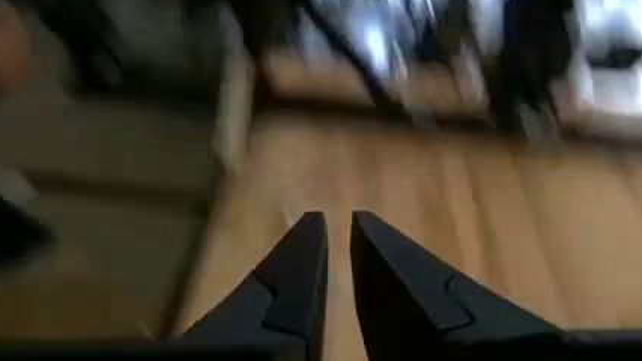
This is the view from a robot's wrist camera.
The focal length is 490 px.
distance from camera to the surface at 498,112: 70.1 cm.
the surface at 47,336 depth value: 42.7 cm.
the surface at 351,172 depth value: 63.5 cm.
